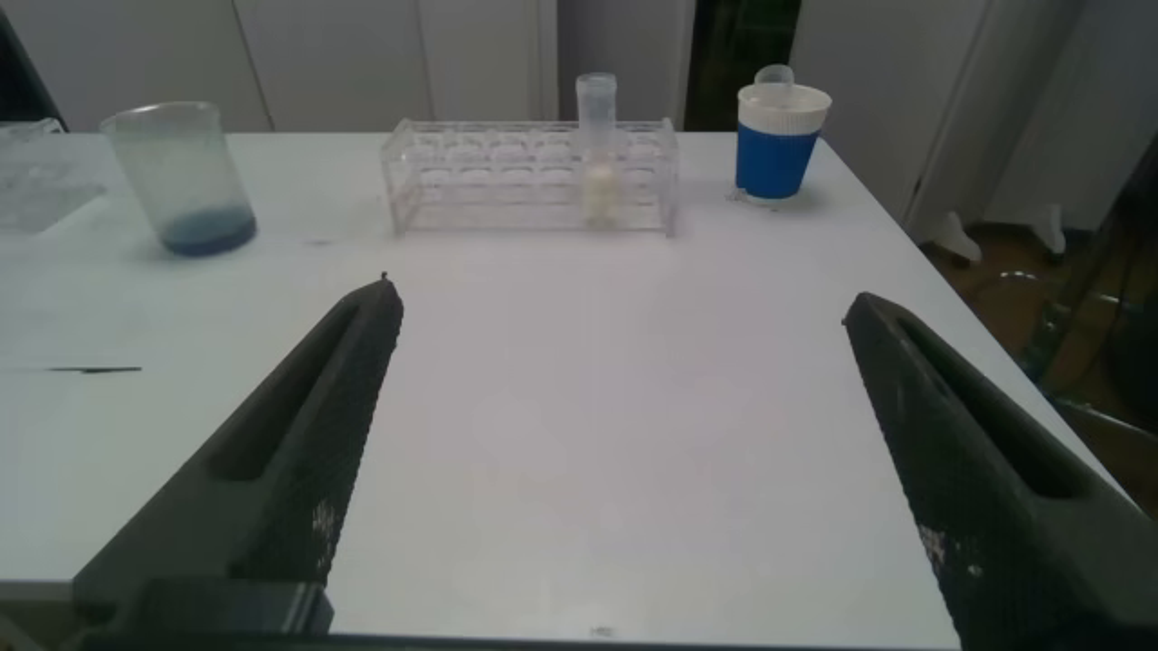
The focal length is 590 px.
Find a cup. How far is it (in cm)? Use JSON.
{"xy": [782, 107], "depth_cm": 50.1}
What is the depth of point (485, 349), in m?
0.383
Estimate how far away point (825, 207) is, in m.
0.533
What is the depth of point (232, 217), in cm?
47.6
